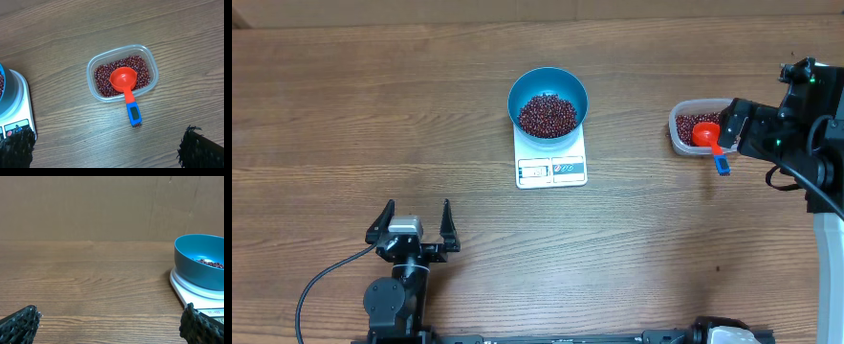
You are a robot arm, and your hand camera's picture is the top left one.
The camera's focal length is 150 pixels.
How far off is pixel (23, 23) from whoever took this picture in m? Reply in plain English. The camera is 0.493 m from pixel (23, 23).
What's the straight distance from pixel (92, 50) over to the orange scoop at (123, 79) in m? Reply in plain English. Roughly 0.141 m in a straight line.
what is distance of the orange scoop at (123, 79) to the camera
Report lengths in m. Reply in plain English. 0.383 m.
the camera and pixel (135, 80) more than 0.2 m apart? yes
